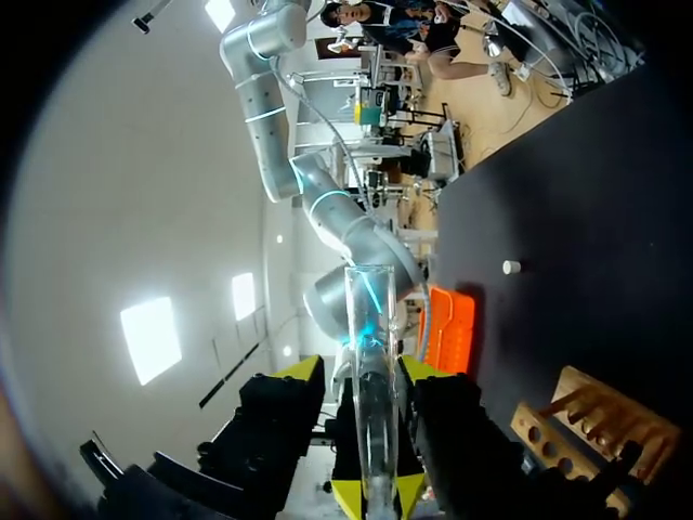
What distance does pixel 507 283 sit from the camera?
13.63 inches

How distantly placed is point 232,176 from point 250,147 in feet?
2.565

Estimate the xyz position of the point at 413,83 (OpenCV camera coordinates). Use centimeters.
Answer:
(85.3, -290.5, 261.3)

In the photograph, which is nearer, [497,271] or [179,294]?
[497,271]

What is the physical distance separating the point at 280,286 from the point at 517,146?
4.593m

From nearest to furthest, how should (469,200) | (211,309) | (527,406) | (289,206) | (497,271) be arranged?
(527,406) < (497,271) < (469,200) < (211,309) < (289,206)

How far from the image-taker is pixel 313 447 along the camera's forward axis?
4.056m

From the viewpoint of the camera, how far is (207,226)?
2.124 meters

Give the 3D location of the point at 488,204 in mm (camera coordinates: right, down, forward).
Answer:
(262, -134, 394)

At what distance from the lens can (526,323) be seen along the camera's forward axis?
0.934ft

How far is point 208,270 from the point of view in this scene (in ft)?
7.107

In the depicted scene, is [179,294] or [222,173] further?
[222,173]

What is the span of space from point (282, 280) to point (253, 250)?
1225 mm

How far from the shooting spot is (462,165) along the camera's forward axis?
6.049 feet

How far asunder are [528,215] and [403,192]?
465.3 centimetres

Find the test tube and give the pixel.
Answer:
(370, 347)

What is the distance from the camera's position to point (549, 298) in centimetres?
23.6

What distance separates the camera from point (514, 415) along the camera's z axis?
18.2 centimetres
